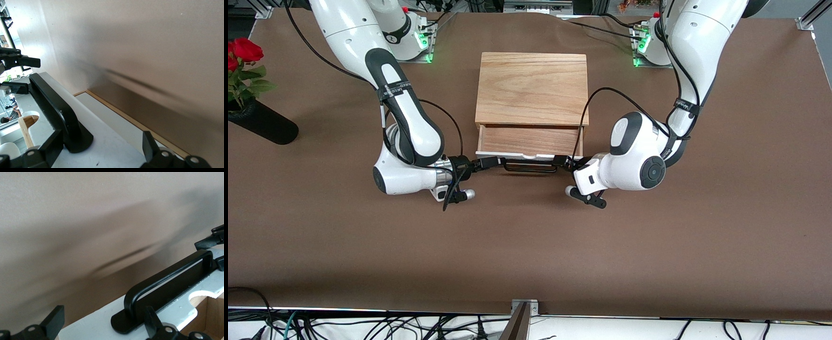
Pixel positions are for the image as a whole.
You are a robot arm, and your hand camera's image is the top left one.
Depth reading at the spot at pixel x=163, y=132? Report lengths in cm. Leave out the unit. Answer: 25.0
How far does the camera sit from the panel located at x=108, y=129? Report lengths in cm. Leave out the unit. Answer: 16.8
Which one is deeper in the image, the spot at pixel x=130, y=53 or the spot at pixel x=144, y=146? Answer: spot at pixel x=130, y=53
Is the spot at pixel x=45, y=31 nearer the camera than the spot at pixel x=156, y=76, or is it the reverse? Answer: spot at pixel x=156, y=76
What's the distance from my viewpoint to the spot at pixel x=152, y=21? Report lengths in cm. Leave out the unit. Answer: 18.9
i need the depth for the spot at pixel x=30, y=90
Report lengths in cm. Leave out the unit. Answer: 25.0
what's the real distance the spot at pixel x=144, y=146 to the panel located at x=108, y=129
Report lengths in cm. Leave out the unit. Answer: 5.0
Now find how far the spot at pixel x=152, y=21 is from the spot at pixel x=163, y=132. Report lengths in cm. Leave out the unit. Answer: 19.2
